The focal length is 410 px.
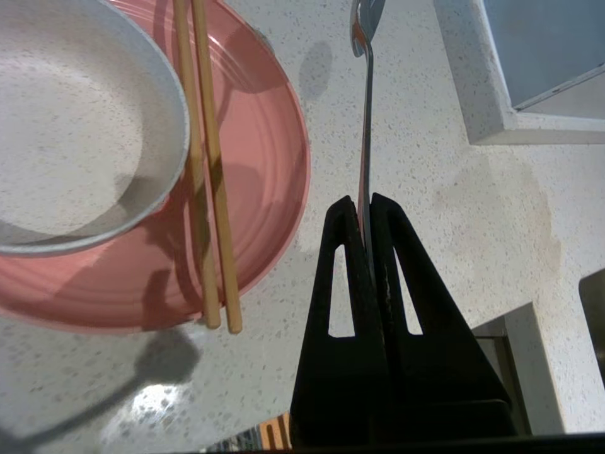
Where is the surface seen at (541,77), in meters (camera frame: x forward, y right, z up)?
(0.340, 0.206, 0.130)

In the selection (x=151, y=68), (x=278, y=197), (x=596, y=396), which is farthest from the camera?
(x=596, y=396)

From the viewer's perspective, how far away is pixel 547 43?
33.2 centimetres

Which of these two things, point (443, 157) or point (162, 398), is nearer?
point (162, 398)

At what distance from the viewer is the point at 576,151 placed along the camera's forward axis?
0.531 metres

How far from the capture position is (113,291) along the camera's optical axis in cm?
20.4

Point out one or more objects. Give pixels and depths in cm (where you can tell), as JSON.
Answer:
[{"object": "spoon", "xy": [366, 94]}, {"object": "plate", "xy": [259, 157], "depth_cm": 25.4}]

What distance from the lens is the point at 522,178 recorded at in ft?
1.429

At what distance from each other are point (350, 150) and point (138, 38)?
0.546 feet

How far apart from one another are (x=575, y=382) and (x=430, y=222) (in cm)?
26.1

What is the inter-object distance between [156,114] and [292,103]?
0.084 metres

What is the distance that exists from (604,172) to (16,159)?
0.691m

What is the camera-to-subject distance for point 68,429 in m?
0.192

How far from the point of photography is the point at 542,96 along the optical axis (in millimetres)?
341

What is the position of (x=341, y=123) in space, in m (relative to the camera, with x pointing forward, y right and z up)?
(0.311, 0.030, 0.078)

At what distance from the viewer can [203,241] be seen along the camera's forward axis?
0.662 feet

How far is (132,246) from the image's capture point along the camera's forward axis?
213 millimetres

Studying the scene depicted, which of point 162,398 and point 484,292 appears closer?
point 162,398
